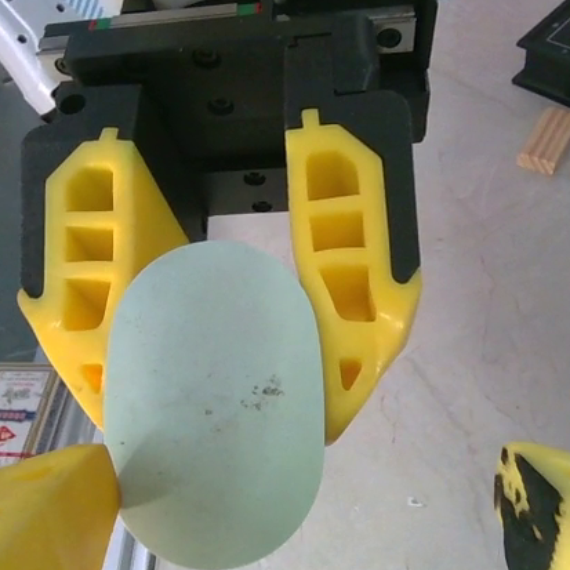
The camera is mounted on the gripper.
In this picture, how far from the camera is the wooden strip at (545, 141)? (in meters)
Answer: 0.435
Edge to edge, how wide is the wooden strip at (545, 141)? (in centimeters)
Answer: 3.0
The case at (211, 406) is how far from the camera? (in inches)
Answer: 3.7
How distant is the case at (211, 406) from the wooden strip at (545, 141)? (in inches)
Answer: 16.7
